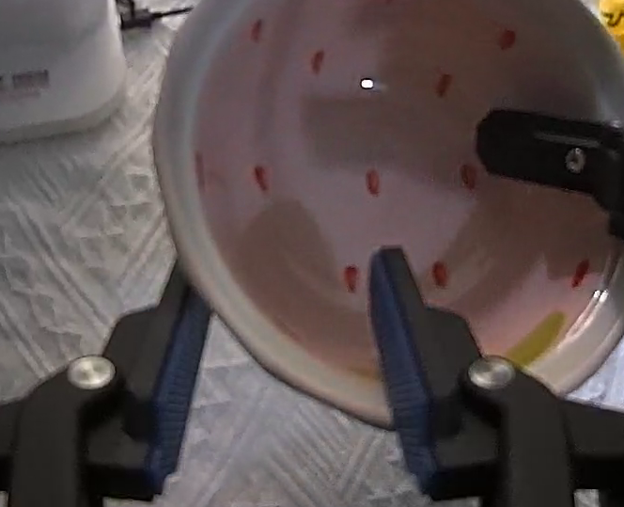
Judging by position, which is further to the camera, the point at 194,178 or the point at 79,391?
the point at 194,178

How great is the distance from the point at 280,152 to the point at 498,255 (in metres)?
0.068

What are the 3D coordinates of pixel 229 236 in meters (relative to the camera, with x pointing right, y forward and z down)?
(-0.020, 0.140, -0.004)

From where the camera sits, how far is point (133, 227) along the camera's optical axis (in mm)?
218

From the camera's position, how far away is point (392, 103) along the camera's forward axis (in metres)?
0.167

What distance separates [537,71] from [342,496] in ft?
0.505

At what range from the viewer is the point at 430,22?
0.496 feet

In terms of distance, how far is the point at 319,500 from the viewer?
19.2cm

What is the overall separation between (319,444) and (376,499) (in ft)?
0.097

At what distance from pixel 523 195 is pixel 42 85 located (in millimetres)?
197

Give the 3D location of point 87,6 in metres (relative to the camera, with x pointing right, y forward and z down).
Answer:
(-0.098, 0.219, -0.104)

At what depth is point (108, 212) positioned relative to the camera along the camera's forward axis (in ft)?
0.714

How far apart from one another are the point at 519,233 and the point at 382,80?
60 millimetres

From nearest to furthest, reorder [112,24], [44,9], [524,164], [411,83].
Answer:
[524,164], [411,83], [44,9], [112,24]

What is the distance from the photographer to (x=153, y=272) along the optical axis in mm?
213

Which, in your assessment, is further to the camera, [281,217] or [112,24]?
[112,24]

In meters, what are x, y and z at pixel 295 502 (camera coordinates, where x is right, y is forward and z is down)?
(-0.005, 0.190, 0.089)

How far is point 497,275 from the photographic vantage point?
155mm

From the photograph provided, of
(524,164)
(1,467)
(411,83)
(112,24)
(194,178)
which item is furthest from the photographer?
(112,24)

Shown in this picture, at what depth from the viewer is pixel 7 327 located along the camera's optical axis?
0.189m

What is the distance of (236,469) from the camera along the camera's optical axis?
19.1 centimetres

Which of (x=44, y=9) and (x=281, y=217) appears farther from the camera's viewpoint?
(x=44, y=9)

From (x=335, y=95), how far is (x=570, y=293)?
0.281 feet
